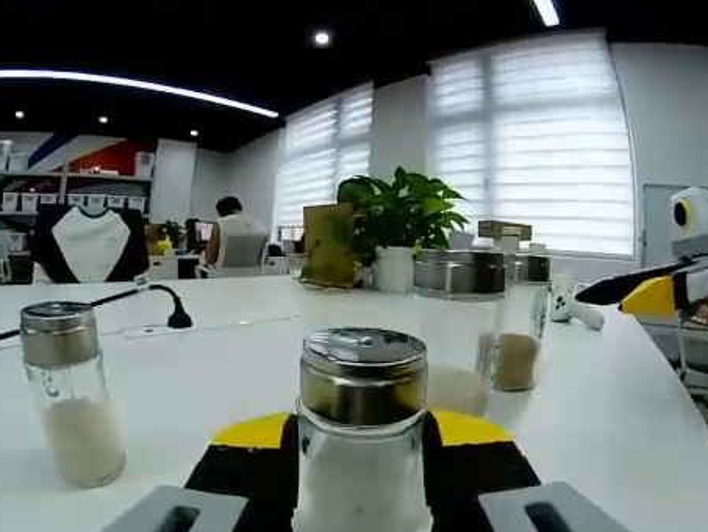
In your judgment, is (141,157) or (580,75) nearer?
(580,75)

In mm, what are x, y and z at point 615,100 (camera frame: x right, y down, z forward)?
(1845, -1192, 1563)

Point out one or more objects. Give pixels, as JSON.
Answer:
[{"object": "glass seasoning bottle", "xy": [364, 445]}]

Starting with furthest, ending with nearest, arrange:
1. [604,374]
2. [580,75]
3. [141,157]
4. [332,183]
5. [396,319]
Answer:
[141,157]
[332,183]
[580,75]
[396,319]
[604,374]

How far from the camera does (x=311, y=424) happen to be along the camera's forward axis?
0.10m

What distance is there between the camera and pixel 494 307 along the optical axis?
164 millimetres

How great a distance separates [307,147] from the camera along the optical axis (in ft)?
12.66

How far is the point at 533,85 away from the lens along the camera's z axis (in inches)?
78.75

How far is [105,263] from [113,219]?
0.571 feet

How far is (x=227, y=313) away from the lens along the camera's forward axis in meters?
0.54

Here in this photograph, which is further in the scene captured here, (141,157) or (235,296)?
(141,157)

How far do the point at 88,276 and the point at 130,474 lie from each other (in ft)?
3.46

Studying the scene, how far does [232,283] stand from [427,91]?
101.61 inches

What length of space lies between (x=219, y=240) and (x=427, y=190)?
194.5cm

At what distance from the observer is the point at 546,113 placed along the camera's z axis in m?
1.97

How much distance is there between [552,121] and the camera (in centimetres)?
193.8

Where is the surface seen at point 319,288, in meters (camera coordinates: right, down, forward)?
(-0.098, 0.064, 0.934)

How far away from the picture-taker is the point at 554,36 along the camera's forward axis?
1.80 meters
